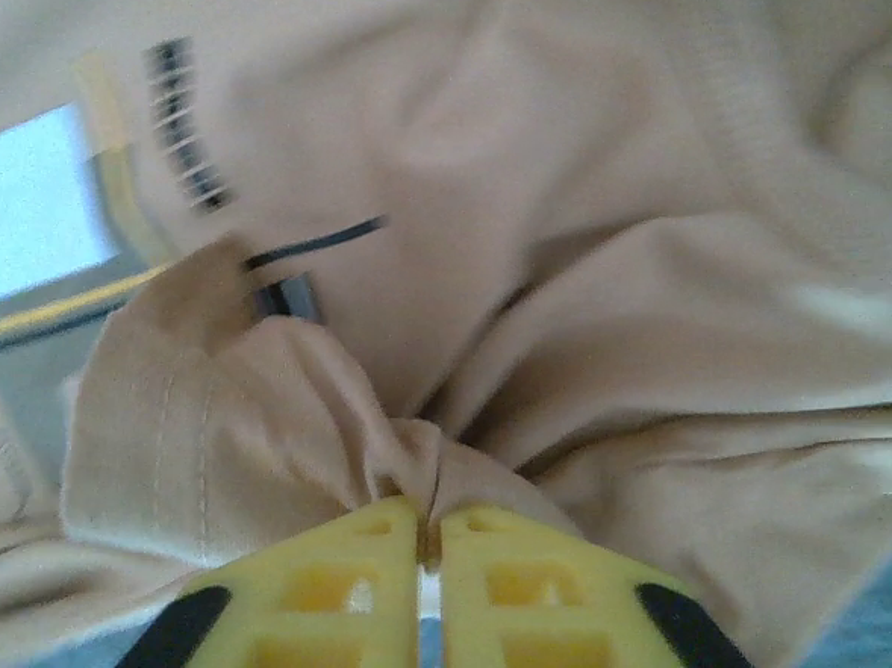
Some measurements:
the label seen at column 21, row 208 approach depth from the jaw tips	10 cm
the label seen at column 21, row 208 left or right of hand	Left
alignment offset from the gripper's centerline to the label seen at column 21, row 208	12 cm left / 2 cm up
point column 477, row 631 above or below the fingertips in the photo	Below
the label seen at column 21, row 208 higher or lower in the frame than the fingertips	Higher
